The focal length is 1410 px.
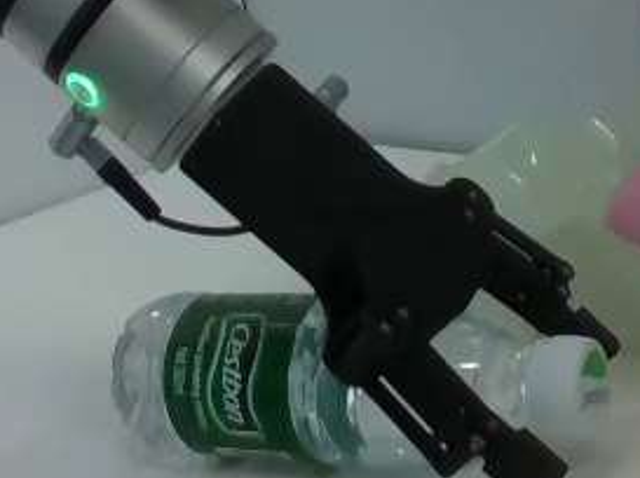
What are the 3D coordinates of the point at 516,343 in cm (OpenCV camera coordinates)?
(6.4, 3.4, 46.5)

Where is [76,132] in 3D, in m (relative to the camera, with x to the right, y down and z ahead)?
(-0.076, -0.033, 0.441)

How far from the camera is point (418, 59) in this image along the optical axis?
89.6cm

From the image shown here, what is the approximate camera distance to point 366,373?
40.9 cm

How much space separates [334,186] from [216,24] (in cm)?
5.8

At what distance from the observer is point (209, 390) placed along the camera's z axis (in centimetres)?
49.4

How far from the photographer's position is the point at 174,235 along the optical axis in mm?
846

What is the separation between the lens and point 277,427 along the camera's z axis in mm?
483

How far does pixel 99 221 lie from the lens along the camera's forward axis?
0.92 meters

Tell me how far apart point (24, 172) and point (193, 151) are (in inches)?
23.28

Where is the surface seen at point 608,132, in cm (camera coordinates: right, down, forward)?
(14.0, -5.2, 68.9)

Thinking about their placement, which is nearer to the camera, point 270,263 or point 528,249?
point 528,249

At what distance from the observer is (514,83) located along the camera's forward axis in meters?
0.83

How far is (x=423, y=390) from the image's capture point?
412 millimetres

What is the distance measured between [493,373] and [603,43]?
0.34m

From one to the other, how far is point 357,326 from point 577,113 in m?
0.42

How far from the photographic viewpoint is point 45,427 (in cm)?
60.1

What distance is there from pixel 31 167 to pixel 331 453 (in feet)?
1.81

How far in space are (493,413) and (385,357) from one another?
3.9cm
